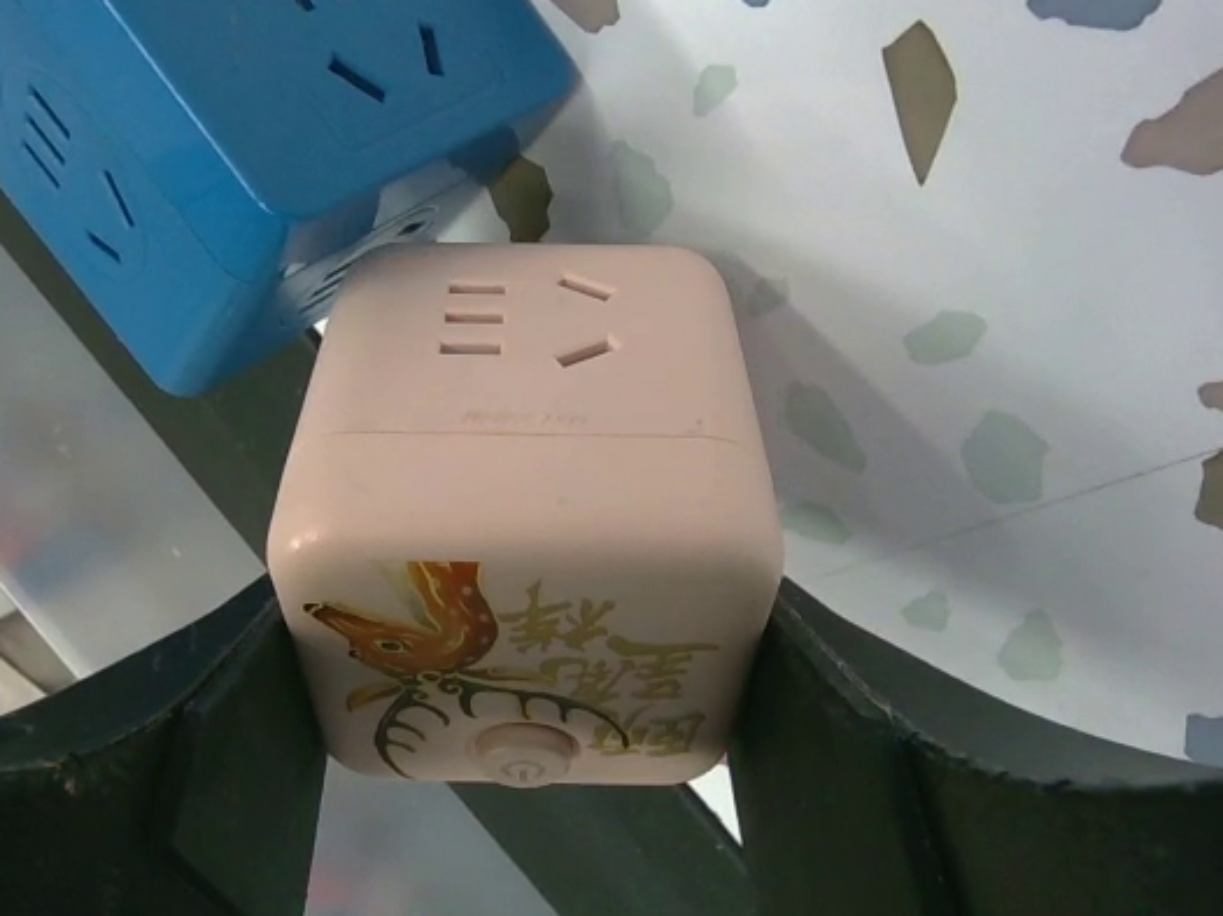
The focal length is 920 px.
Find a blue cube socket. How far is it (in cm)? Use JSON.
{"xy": [217, 113], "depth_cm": 10.2}
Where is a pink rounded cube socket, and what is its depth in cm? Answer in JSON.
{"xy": [527, 437], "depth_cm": 10.2}
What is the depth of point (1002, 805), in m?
0.051
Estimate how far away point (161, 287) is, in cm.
12.6
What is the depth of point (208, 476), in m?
0.301
